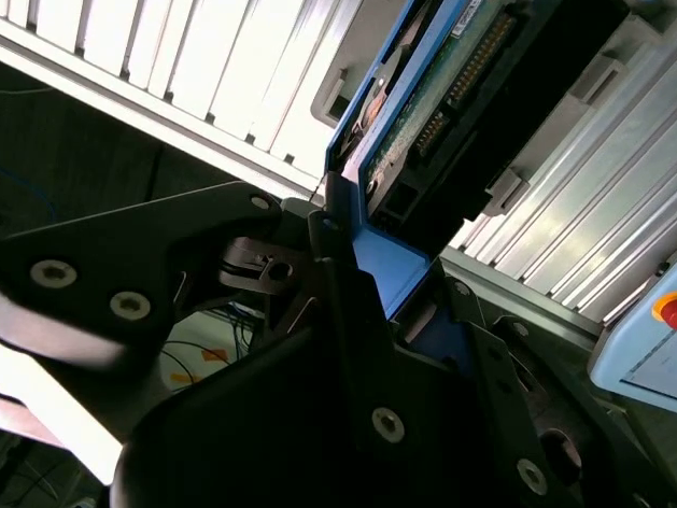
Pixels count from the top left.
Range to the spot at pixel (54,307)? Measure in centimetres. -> Its depth is about 6.2 centimetres.
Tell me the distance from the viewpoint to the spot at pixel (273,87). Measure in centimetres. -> I'd estimate 36.9 centimetres.
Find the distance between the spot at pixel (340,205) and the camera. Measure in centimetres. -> The spot at pixel (340,205) sits about 13.8 centimetres away.
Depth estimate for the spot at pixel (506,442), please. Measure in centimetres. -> Its depth is about 7.3 centimetres.
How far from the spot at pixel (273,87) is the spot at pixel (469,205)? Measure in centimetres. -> Around 29.8 centimetres.
